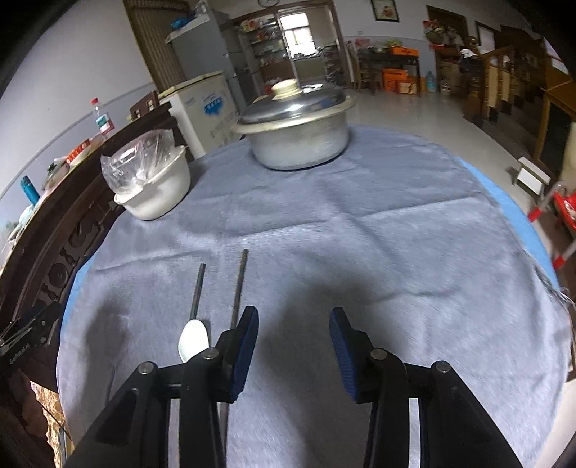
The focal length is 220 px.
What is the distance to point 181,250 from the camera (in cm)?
28.5

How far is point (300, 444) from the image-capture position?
0.386ft

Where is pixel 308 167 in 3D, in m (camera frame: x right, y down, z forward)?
(0.026, -0.139, 0.337)

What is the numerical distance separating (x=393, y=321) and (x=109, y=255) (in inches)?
19.54

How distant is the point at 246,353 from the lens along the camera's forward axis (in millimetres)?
89

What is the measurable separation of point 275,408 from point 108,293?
32.8 centimetres

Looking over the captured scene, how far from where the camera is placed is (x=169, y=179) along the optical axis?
340 mm

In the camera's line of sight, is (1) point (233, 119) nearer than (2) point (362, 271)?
No

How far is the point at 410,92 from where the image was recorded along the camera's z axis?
8.316 feet

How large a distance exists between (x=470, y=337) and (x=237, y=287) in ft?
0.746

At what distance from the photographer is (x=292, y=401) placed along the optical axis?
0.465 feet

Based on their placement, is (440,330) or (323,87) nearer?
(440,330)

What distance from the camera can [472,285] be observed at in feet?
0.513

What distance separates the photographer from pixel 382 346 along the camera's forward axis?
0.500 ft

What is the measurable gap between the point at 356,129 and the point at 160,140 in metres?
0.398

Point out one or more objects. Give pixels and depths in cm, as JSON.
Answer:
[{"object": "lidded metal pot", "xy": [296, 129], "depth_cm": 27.8}, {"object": "chopsticks", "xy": [239, 284], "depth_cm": 22.4}]

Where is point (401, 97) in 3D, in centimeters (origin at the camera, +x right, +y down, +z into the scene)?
(167.4, -240.5, 244.8)

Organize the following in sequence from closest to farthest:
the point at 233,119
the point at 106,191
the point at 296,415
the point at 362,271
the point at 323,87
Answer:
the point at 296,415 < the point at 362,271 < the point at 323,87 < the point at 106,191 < the point at 233,119
